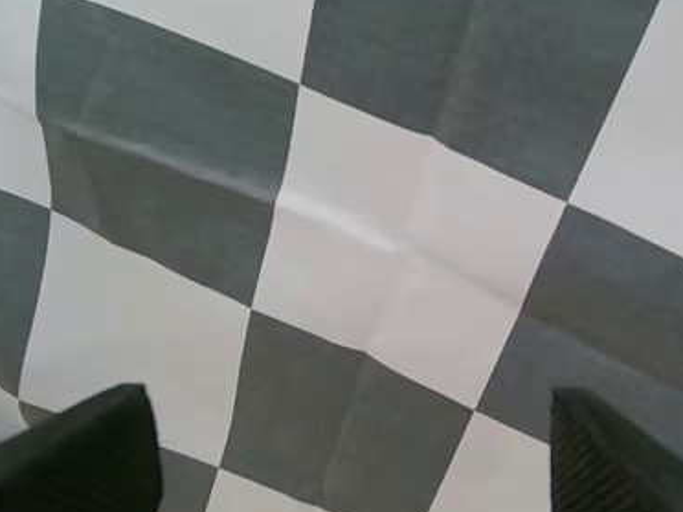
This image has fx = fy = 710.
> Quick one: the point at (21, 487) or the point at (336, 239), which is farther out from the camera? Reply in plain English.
It would be the point at (336, 239).
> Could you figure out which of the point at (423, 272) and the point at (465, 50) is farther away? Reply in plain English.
The point at (423, 272) is farther.
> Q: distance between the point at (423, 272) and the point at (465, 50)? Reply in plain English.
I'd say 0.134 m.
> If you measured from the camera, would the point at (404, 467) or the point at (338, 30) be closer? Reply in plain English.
The closer one is the point at (338, 30).
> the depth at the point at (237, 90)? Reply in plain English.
The camera is 0.403 m from the point at (237, 90).
